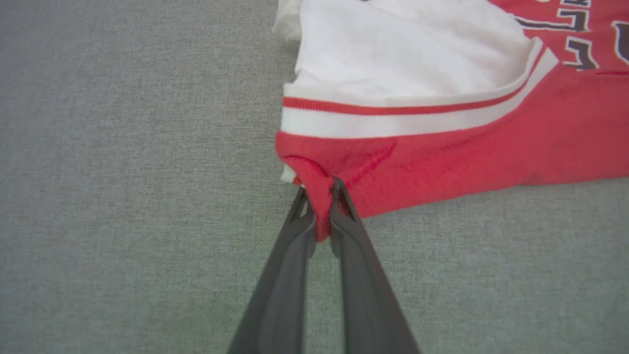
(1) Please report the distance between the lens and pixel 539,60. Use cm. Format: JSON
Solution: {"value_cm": 11.8}
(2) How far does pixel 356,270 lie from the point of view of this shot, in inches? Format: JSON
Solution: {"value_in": 2.5}
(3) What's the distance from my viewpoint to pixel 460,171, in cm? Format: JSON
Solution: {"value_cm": 12.1}
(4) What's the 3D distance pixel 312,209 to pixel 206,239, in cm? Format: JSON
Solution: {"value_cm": 7.6}
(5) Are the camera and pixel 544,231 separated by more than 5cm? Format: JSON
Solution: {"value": true}
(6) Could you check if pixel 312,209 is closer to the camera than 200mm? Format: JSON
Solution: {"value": true}
